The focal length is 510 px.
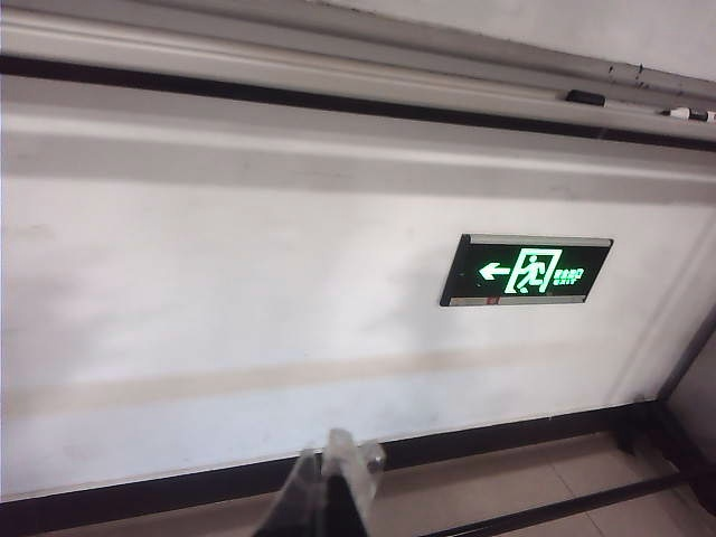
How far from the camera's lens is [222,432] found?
1029mm

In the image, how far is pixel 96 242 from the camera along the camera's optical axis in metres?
0.72

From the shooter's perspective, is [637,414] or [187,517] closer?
[187,517]

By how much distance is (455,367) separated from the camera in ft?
3.84

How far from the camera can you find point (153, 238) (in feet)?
2.45

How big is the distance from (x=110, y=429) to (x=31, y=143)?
21.06 inches

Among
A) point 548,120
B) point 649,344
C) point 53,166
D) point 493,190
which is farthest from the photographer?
point 649,344

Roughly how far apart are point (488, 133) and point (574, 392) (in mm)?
883

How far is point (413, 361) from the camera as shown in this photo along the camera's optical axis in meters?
1.11

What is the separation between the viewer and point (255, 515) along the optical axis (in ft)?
3.69

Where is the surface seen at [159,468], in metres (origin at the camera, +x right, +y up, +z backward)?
(-0.418, -0.398, -1.025)

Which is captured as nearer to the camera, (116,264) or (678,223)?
(116,264)

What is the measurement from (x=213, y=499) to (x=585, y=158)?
1.05 m

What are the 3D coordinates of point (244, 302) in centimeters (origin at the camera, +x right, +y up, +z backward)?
(-21.0, -5.6, -86.6)

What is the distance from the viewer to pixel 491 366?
1.21 metres

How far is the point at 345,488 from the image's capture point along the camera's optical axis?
0.09m

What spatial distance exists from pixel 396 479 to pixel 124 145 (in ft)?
3.32

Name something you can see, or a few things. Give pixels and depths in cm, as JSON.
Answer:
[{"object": "black magnetic whiteboard eraser", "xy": [585, 97], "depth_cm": 45.7}]
